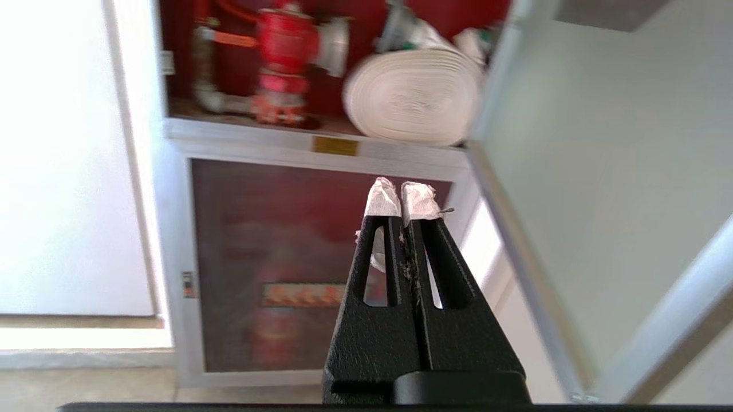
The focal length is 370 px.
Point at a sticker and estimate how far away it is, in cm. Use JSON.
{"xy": [327, 145], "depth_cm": 71.9}
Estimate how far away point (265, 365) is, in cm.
108.9
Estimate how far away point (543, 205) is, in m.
0.463
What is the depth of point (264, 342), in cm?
102.5
